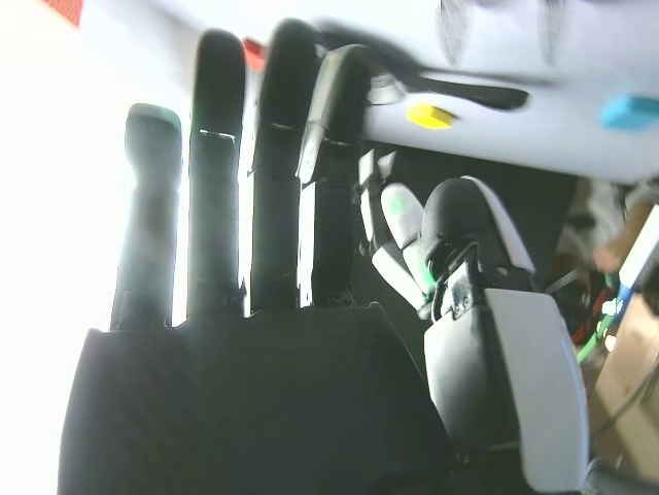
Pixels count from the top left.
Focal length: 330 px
[request] Say the depth of the point at <266, 32>. Use centimeters.
[reply] 37.4 centimeters
